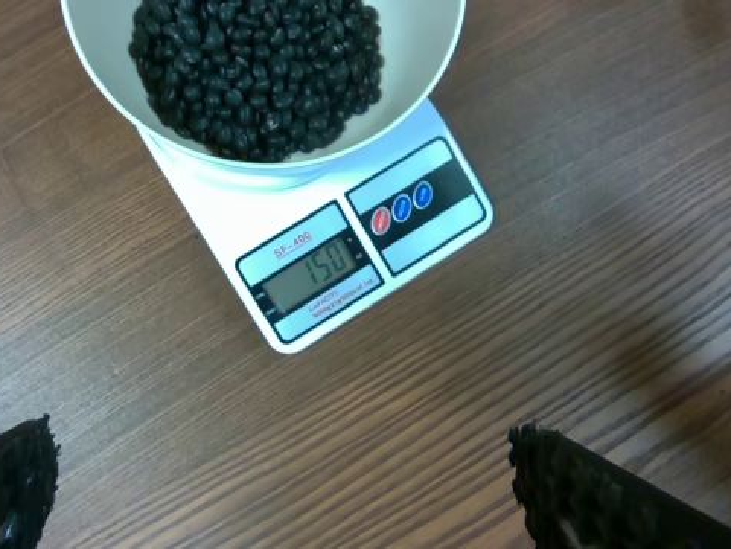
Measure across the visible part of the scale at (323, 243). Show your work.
Actual size ~ 15.1 cm
Opposite edges: (213, 250), (437, 112)
Size in the image = sqrt((437 - 213)**2 + (250 - 112)**2) = 263 px
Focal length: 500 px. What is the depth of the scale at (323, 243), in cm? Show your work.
Depth = focal length * actual size / size in the image = 500 * 15.1 / 263 = 28.7 cm
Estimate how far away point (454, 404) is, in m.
0.296
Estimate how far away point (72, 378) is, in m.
0.284
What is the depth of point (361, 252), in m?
0.281
